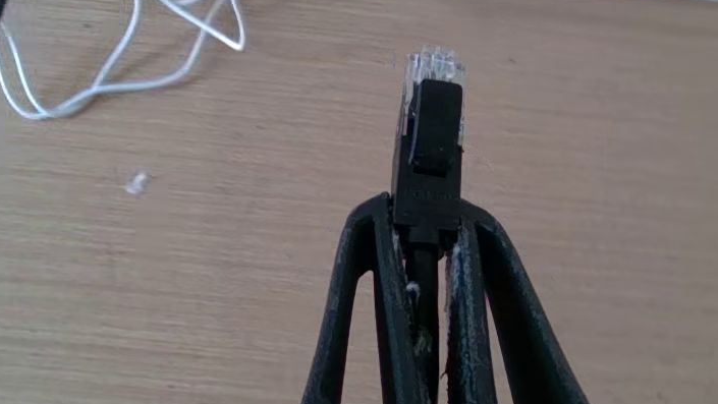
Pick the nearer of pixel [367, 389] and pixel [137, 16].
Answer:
pixel [367, 389]
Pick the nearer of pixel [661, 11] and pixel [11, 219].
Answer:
pixel [11, 219]
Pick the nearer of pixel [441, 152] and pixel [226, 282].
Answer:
pixel [441, 152]
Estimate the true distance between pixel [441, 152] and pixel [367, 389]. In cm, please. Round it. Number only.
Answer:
18
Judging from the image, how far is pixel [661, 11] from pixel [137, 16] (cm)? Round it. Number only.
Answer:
30
